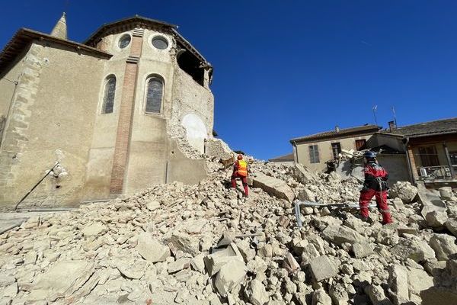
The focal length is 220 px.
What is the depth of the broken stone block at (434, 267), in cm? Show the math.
Edges: (423, 266), (446, 266)
True span ≈ 36.5 cm
Apparent span = 446 - 423 = 23 px
Distance from the camera = focal length * true span / apparent span = 220 * 36.5 / 23 = 349.1 cm
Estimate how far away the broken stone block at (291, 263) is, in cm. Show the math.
Edges: (285, 254), (297, 270)
True span ≈ 36.4 cm
Apparent span = sqrt((297 - 285)^2 + (270 - 254)^2) = 20 px
Distance from the camera = focal length * true span / apparent span = 220 * 36.4 / 20 = 400.4 cm
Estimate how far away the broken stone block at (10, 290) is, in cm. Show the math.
Edges: (3, 291), (18, 291)
True span ≈ 29.0 cm
Apparent span = 18 - 3 = 15 px
Distance from the camera = focal length * true span / apparent span = 220 * 29.0 / 15 = 425.3 cm
